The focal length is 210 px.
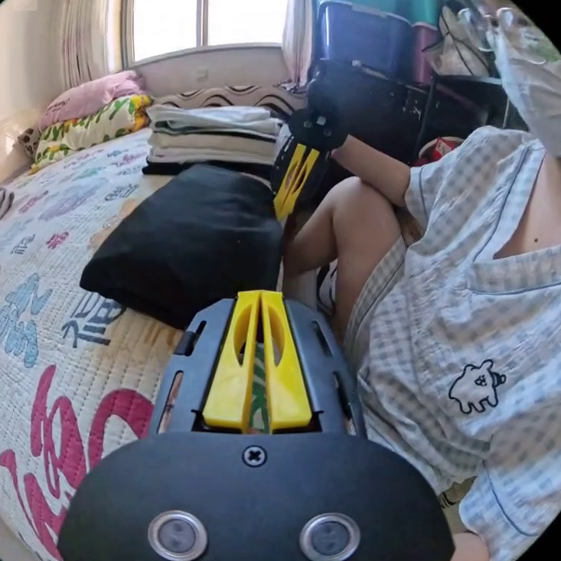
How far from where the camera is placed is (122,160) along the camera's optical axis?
55.3 cm

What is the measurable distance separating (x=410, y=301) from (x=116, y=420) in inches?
16.74

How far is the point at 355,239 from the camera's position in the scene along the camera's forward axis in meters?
0.504

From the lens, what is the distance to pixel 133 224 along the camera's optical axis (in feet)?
0.599

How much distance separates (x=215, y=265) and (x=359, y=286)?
40.4 centimetres

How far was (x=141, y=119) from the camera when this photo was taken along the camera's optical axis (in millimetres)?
1097

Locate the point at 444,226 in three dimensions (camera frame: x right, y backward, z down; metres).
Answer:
(0.284, -0.303, -0.093)

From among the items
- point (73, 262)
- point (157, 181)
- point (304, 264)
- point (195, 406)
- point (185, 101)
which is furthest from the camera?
point (185, 101)

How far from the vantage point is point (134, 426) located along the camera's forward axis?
0.117 m

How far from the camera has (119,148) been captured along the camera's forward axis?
0.669 meters

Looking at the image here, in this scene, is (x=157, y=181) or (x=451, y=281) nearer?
(x=451, y=281)

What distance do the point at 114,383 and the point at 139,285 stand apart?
91mm

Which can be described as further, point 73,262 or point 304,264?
point 304,264

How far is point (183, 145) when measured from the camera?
422mm

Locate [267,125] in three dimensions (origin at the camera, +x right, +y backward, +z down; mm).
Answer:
(-24, -439, -375)

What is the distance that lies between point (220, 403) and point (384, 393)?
332mm

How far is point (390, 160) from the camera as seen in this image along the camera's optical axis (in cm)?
43.3

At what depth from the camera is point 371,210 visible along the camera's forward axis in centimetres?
48.3

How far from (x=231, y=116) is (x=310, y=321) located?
0.574 metres

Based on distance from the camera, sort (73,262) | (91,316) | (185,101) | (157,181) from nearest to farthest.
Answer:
(91,316), (73,262), (157,181), (185,101)

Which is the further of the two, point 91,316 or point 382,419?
point 382,419

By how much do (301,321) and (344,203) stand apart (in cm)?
50.0

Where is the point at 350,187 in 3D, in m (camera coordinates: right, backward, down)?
(0.186, -0.515, -0.242)
